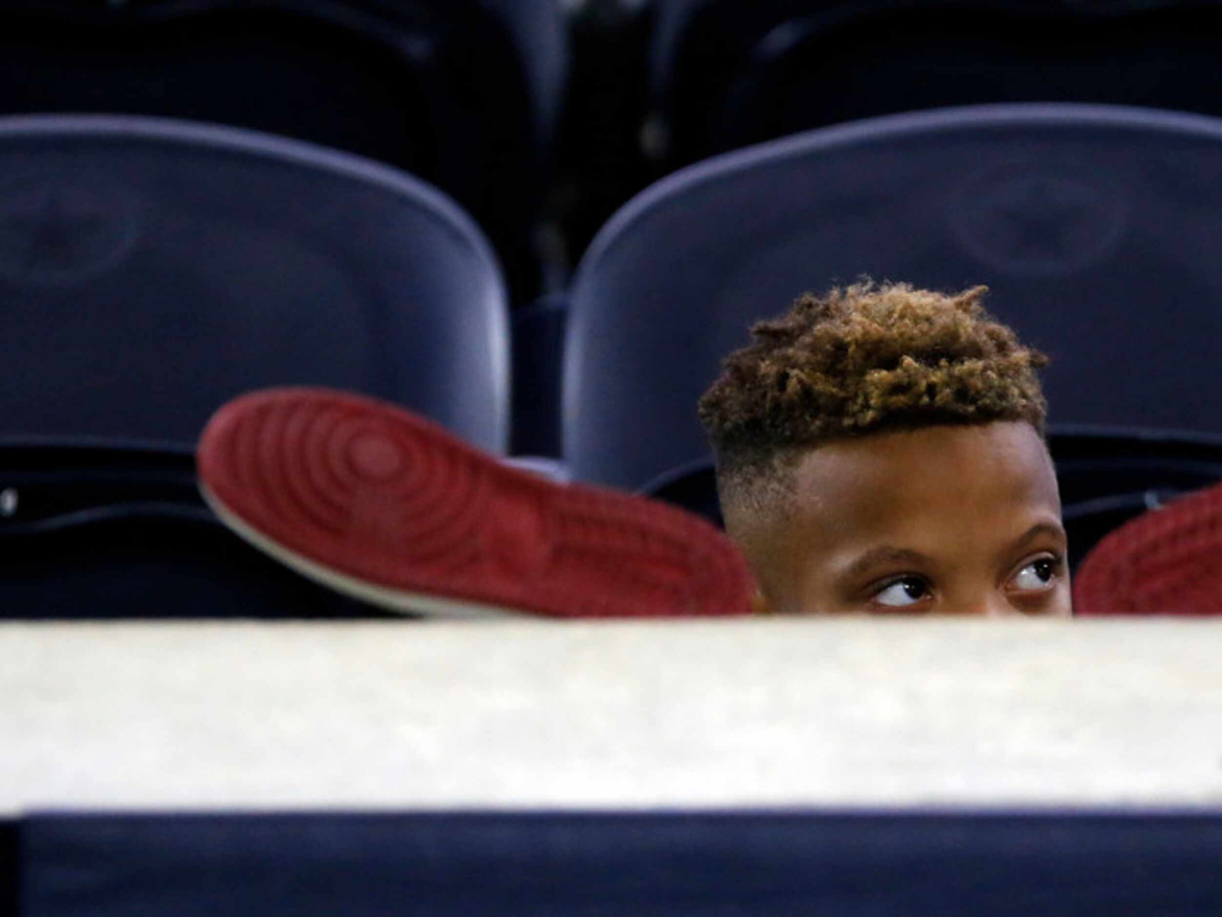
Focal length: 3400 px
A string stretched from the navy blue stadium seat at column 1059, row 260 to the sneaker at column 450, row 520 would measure 0.46 metres.
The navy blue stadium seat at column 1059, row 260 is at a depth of 1.67 metres.
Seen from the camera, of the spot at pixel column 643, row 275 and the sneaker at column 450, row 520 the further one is the spot at pixel column 643, row 275.
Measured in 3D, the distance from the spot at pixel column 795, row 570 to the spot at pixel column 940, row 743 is 0.57 metres.
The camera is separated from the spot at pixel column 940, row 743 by 0.92 metres.
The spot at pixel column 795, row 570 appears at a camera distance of 1.48 metres.
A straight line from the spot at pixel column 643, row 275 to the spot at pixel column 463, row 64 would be 0.27 metres long.
